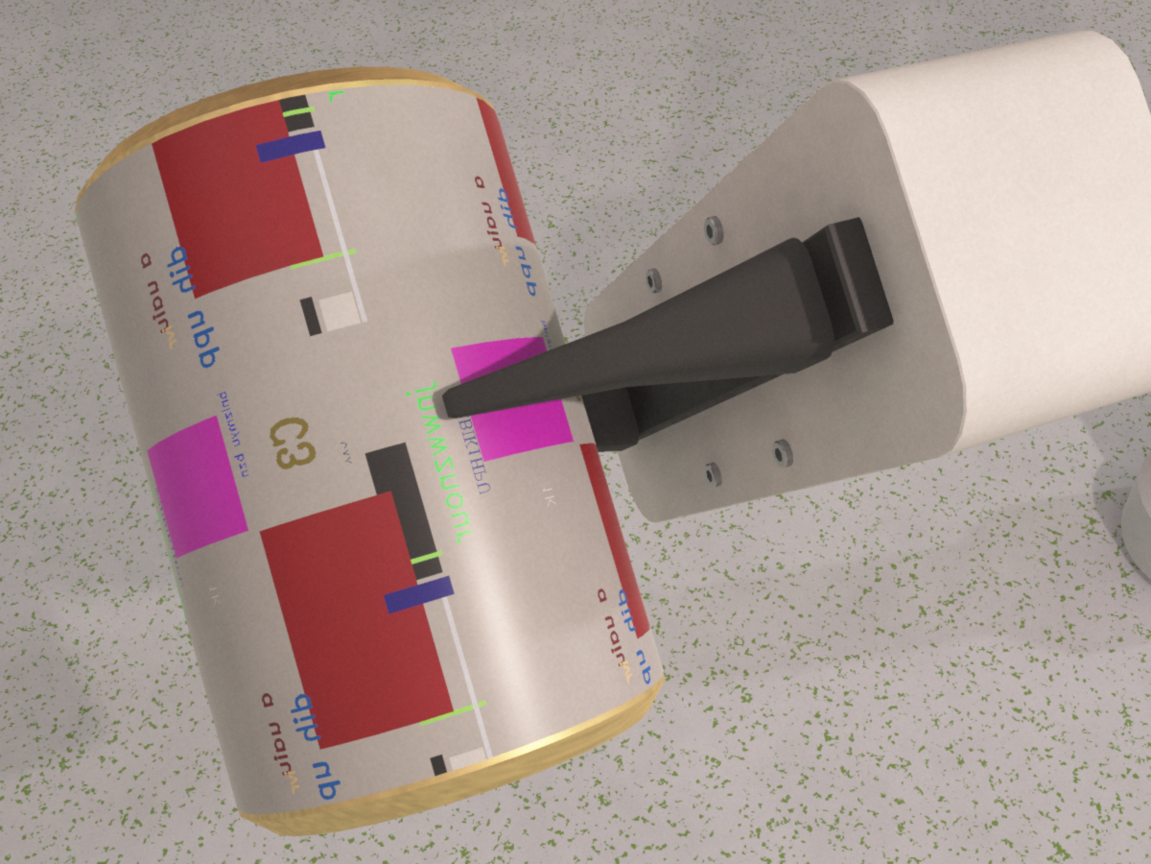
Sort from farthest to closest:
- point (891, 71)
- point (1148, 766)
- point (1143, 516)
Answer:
point (1143, 516) → point (1148, 766) → point (891, 71)

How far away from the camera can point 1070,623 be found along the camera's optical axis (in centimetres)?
50.1

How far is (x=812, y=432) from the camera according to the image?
0.204 m

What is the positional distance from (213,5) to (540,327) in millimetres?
798

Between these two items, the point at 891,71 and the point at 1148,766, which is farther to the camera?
the point at 1148,766

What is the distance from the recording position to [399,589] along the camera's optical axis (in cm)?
17.7

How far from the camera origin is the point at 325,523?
0.582ft

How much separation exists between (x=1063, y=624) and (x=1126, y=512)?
0.060 metres

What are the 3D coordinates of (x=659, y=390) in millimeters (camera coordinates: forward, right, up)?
(249, 17, 8)

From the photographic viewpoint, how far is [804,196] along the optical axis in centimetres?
18.7

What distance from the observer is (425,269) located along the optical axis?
18.5 centimetres

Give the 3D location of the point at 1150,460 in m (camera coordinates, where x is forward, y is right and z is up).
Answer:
(0.514, 0.238, -0.012)

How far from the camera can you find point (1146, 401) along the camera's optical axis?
0.581 meters

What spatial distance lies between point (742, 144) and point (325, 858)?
477 millimetres

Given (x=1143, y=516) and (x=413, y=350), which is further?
(x=1143, y=516)

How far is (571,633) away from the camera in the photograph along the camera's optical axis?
185mm

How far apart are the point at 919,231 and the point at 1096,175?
2.9cm
